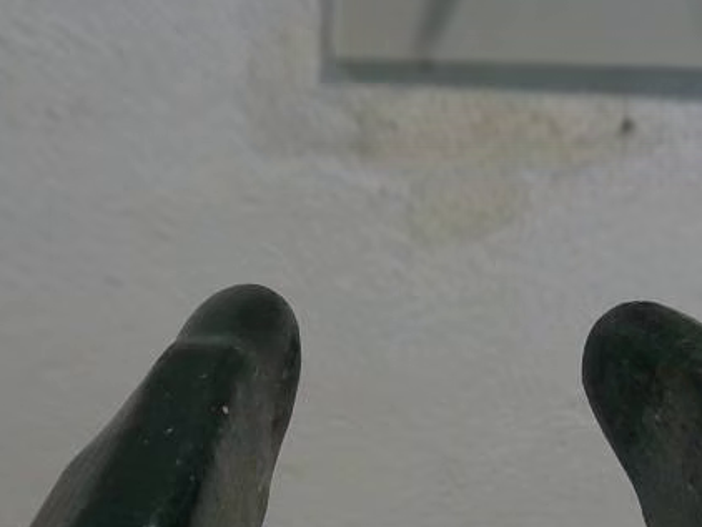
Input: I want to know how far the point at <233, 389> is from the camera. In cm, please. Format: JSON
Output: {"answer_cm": 7.3}
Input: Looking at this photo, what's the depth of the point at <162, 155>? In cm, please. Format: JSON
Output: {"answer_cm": 18.4}
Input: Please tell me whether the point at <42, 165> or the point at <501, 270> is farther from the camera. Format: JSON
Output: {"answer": "point at <501, 270>"}
